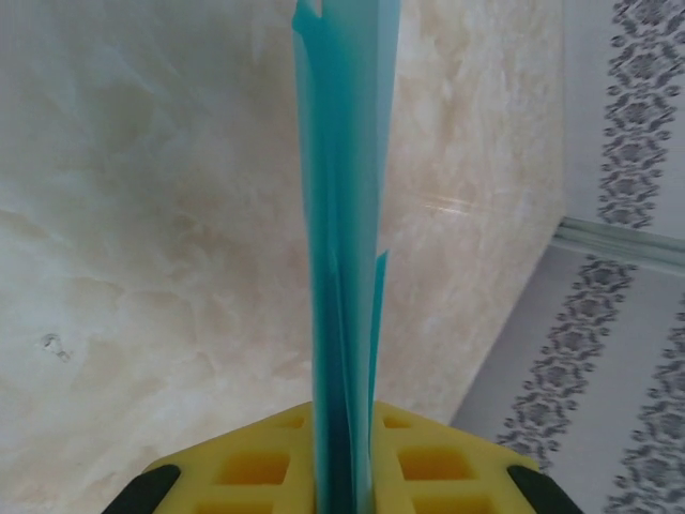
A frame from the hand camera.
nearer the camera? pixel column 79, row 297 or pixel column 640, row 373
Answer:
pixel column 79, row 297
which is deeper pixel column 24, row 480 or pixel column 143, row 451
Answer:
pixel column 143, row 451
which is deeper pixel column 553, row 168 or pixel column 528, row 475
Answer:
pixel column 553, row 168
Find the depth of pixel column 142, row 40.
Answer:
~15.1 centimetres
Quick check: how far is pixel column 143, row 451 from pixel column 24, row 480?
Answer:
~4.7 centimetres
